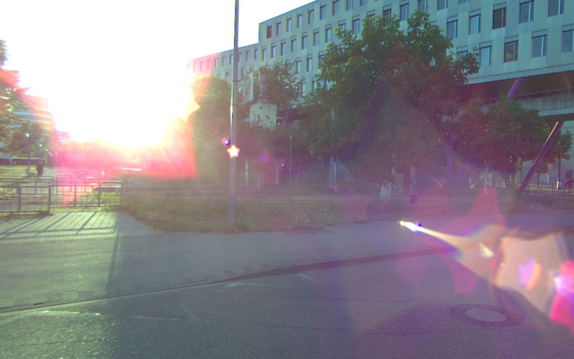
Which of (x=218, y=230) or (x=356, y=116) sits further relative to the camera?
(x=356, y=116)

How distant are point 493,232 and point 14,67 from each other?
97.8 feet

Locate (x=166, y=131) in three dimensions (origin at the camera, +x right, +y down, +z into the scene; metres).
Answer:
(-10.64, -4.12, 35.76)

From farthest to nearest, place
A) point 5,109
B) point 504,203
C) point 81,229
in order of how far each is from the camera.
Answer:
1. point 5,109
2. point 504,203
3. point 81,229

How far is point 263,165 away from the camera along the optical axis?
33178mm

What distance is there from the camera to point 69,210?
1212 centimetres

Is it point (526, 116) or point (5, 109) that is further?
point (5, 109)

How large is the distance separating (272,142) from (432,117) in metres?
19.6

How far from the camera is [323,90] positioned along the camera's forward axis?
1503cm

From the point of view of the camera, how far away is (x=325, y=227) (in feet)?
32.2

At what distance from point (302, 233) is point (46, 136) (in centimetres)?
8252

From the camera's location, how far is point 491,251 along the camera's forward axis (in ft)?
25.4

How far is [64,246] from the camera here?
275 inches

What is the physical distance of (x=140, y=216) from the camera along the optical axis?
11.0m

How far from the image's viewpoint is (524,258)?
7081 mm

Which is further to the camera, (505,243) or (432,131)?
(432,131)

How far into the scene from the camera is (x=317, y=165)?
4195 centimetres

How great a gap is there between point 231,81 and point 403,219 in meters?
6.36

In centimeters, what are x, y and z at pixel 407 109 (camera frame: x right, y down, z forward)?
(455, -254, 1433)

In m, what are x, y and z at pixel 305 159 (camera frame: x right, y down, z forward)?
(1.52, -1.55, 31.38)

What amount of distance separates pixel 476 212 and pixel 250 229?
9.37 meters

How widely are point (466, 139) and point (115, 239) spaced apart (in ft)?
49.2

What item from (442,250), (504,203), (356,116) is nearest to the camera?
(442,250)
